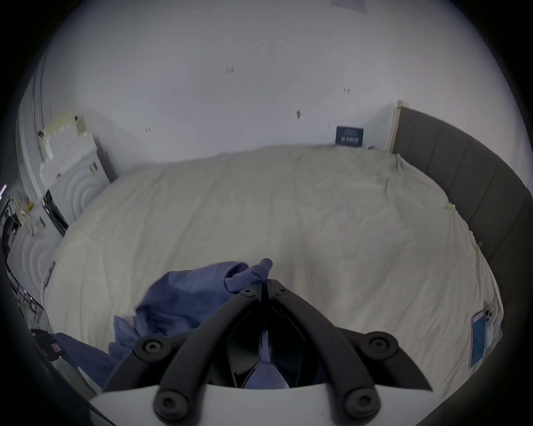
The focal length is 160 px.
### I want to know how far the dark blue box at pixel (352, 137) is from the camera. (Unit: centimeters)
About 77.9cm

